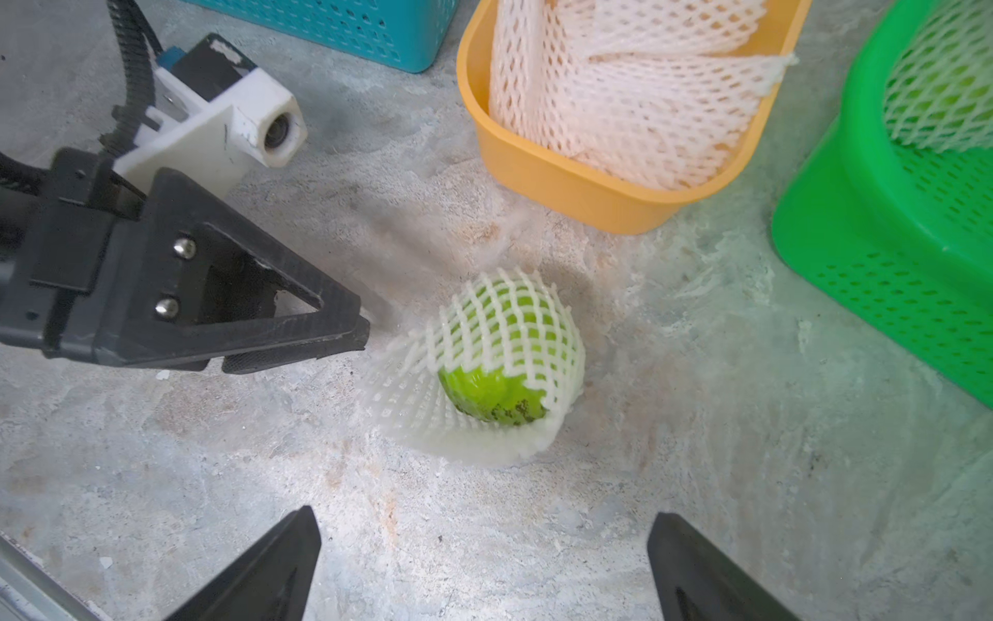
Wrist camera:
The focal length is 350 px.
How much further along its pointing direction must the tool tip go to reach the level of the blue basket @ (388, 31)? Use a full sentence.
The along-axis distance from the fingertips to the blue basket works out to 217 millimeters.

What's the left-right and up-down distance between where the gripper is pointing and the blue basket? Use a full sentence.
The lateral and vertical move bringing the gripper in line with the blue basket is 62 millimeters left and 148 millimeters up.

